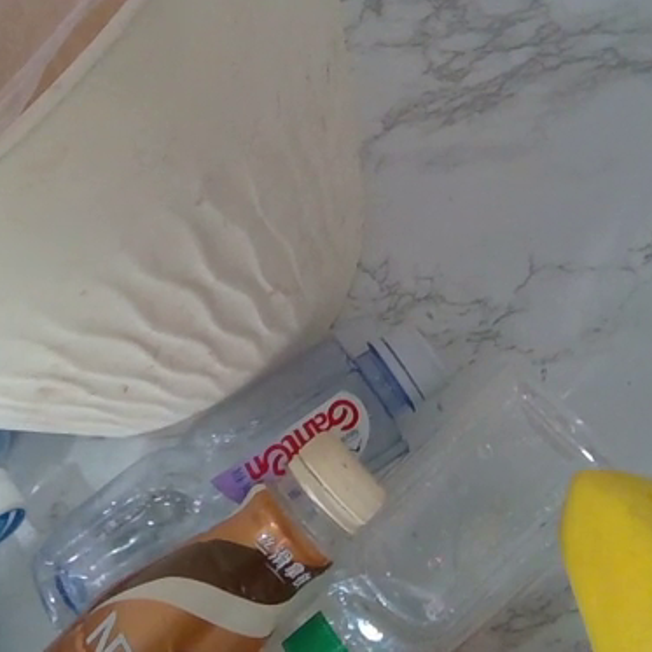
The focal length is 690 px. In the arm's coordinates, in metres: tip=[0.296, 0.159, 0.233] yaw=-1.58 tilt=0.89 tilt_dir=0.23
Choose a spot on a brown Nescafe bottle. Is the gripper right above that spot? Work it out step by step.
Brown Nescafe bottle: at (217, 595)
Where the gripper would land: (387, 530)
Offset right in the image ≈ -0.051 m
Offset up in the image ≈ -0.019 m
Image right, in the arm's axes = (cos(yaw), sin(yaw)) = (cos(-1.58), sin(-1.58)) = (-0.009, -1.000)
Image up, in the arm's axes = (-sin(yaw), cos(yaw)) = (1.000, -0.009)
Move = offset right × image right + offset up × image up = -0.051 × (-0.009, -1.000) + (-0.019) × (1.000, -0.009) = (-0.019, 0.051) m
Target = tip + move = (0.296, 0.159) + (-0.019, 0.051) = (0.277, 0.210) m
Length of the move = √((-0.019)² + 0.051²) = 0.054 m
Lined up (within 0.02 m)? 0.054 ≥ 0.02, so no
